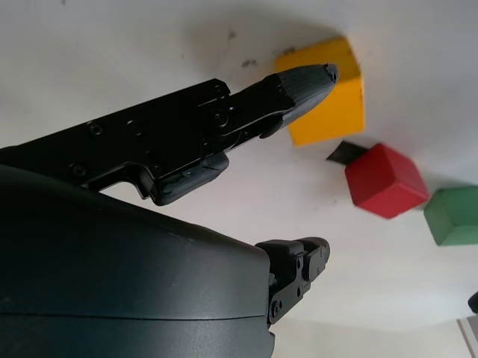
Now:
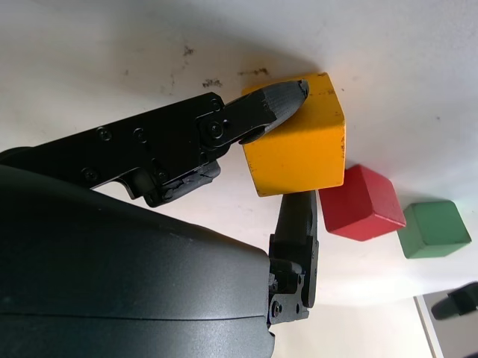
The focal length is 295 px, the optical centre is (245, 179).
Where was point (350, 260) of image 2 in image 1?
[382, 259]
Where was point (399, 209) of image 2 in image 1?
[423, 184]
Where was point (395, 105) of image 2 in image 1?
[409, 79]
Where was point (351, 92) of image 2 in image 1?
[368, 68]
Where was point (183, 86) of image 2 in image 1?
[227, 66]
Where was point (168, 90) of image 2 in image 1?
[214, 70]
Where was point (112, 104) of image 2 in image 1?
[169, 84]
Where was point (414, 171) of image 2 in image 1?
[437, 151]
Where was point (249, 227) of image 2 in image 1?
[281, 215]
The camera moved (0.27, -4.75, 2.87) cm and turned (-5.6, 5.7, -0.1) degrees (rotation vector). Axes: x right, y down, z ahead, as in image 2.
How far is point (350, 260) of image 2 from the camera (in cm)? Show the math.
Same point in image 1: (382, 259)
Lens distortion: small
With the camera's turn undone = (382, 259) rotated by (5.6, -5.7, 0.1) degrees = (345, 226)
Disparity in y = 226 - 260 = -34 px
Pixels from centre = 226 - 179 = 47 px
Depth = (focal length * move down - pixels from centre * move ahead) / disparity = (295 * (-4.75) - 47 * 2.87) / (-34) = (-1401.25 - 134.89) / (-34) = -1536.14 / (-34) = 45.2 cm
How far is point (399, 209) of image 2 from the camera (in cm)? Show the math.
Same point in image 1: (423, 184)
Lens distortion: small
With the camera's turn undone = (423, 184) rotated by (5.6, -5.7, 0.1) degrees = (386, 156)
Disparity in y = 156 - 209 = -53 px
Pixels from centre = 156 - 179 = -23 px
Depth = (focal length * move down - pixels from centre * move ahead) / disparity = (295 * (-4.75) - (-23) * 2.87) / (-53) = (-1401.25 - (-66.01)) / (-53) = -1335.24 / (-53) = 25.2 cm
